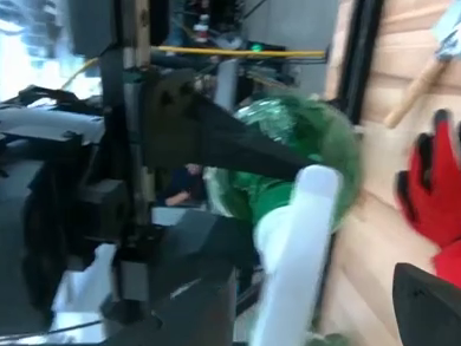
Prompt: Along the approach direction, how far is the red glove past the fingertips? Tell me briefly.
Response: Approx. 19.6 centimeters.

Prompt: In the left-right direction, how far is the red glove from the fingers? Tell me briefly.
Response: It comes to 12.5 centimeters right.

